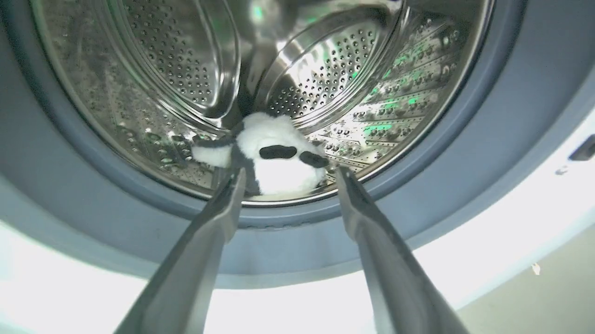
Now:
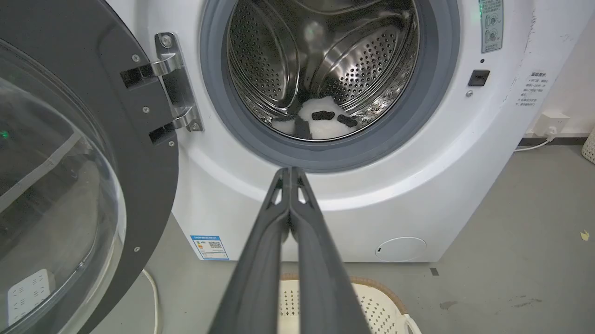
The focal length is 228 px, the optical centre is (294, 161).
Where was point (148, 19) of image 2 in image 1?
out of view
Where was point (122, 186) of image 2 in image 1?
out of view
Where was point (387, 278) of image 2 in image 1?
out of view
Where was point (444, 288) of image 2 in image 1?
out of view
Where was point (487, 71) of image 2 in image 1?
out of view
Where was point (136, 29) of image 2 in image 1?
out of view
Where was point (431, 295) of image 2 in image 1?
out of view
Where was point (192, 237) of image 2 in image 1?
out of view
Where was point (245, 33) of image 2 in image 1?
out of view
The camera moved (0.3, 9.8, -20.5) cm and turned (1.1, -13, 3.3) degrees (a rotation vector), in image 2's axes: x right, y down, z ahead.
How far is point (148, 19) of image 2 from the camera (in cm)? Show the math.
Match in image 1: out of view, so can't triangulate
Depth by eye ≈ 27.0 cm
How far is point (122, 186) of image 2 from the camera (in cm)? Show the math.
Match in image 1: out of view, so can't triangulate
Depth by eye ≈ 26.8 cm
